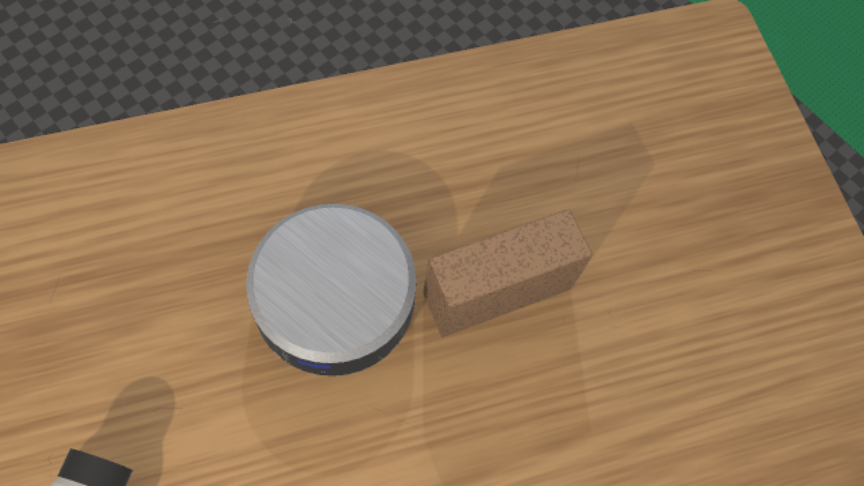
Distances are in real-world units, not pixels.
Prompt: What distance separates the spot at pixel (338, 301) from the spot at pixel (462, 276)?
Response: 0.063 m

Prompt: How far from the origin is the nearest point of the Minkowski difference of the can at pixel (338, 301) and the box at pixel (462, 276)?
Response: 0.005 m

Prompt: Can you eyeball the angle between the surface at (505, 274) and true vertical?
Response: 90 degrees

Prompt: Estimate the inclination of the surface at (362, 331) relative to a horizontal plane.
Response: 0 degrees

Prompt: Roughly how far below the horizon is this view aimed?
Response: 67 degrees

